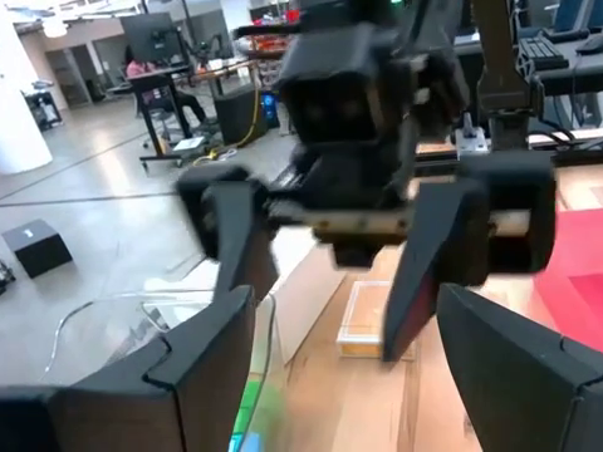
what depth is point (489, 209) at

approx. 0.178 m

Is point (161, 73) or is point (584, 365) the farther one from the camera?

point (161, 73)

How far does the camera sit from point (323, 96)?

approx. 0.182 m

